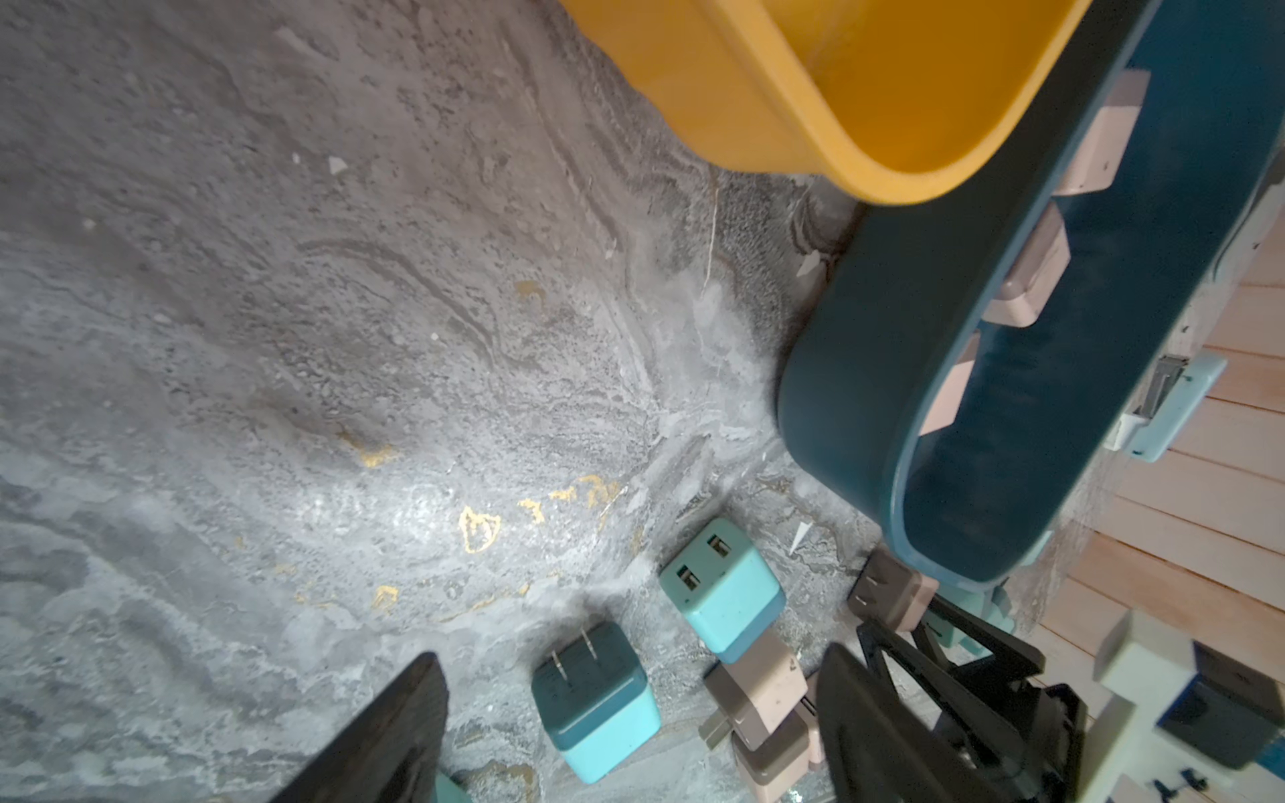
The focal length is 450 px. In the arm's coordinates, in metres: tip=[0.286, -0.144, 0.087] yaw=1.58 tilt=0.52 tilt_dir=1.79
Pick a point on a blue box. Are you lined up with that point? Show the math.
Blue box: pixel (720, 583)
Where the gripper would land: (528, 498)
Offset right in the image ~ 0.066 m
Offset up in the image ~ -0.043 m
Image right, in the arm's axes = (cos(yaw), sin(yaw)) = (cos(1.58), sin(1.58)) = (-0.009, 1.000)
Image up, in the arm's axes = (-sin(yaw), cos(yaw)) = (-1.000, -0.009)
Move = offset right * image right + offset up * image up = 0.066 * (-0.009, 1.000) + (-0.043) * (-1.000, -0.009) = (0.042, 0.066) m
Goal = tip + move = (0.286, -0.144) + (0.042, 0.066) = (0.328, -0.078) m
Distance to move = sqrt(0.042**2 + 0.066**2) = 0.078 m
Lined up (within 0.02 m)? 0.078 >= 0.02, so no
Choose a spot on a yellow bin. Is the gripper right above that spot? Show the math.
Yellow bin: pixel (872, 93)
Where the gripper would land: (528, 498)
Offset right in the image ~ 0.105 m
Offset up in the image ~ 0.116 m
Image right, in the arm's axes = (cos(yaw), sin(yaw)) = (cos(1.58), sin(1.58)) = (-0.009, 1.000)
Image up, in the arm's axes = (-sin(yaw), cos(yaw)) = (-1.000, -0.009)
Move = offset right * image right + offset up * image up = 0.105 * (-0.009, 1.000) + 0.116 * (-1.000, -0.009) = (-0.117, 0.104) m
Goal = tip + move = (0.286, -0.144) + (-0.117, 0.104) = (0.169, -0.040) m
Distance to move = sqrt((-0.117)**2 + 0.104**2) = 0.157 m
Lined up (within 0.02 m)? 0.157 >= 0.02, so no
